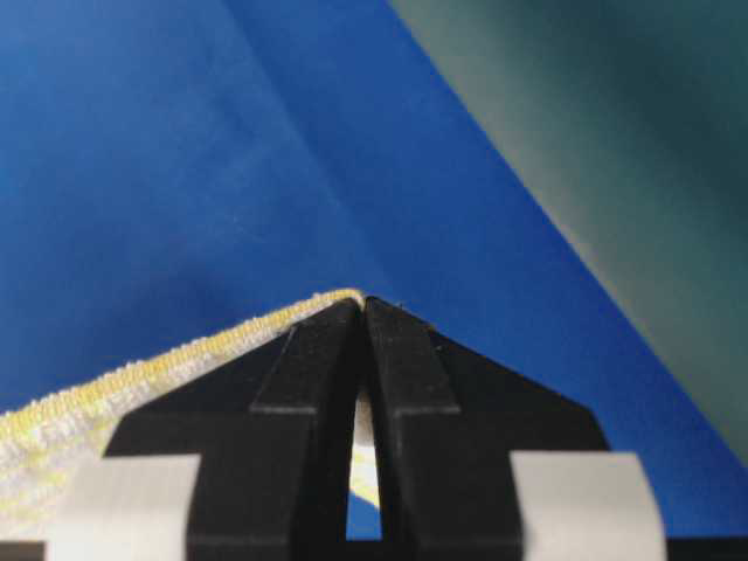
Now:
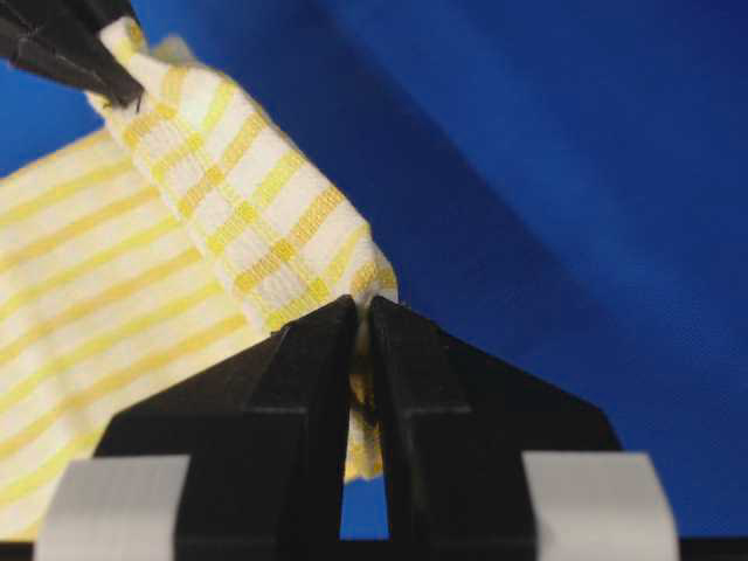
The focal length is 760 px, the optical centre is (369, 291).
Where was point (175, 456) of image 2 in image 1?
on the gripper
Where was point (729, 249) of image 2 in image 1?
hidden
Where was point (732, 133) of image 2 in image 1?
[494, 286]
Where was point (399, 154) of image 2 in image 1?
[266, 283]
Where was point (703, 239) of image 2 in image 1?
hidden
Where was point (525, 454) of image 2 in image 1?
on the gripper
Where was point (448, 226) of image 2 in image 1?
hidden
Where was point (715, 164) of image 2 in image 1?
[481, 306]
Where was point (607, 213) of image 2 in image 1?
hidden
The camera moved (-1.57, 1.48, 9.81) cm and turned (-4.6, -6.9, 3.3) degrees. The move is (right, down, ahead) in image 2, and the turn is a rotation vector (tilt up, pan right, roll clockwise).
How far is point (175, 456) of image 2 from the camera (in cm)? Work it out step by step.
Same point in image 1: it moves with the camera, so can't triangulate
Depth: about 7.6 cm
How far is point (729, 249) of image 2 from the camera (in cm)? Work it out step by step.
Same point in image 1: hidden, so can't triangulate
Depth: about 22.0 cm
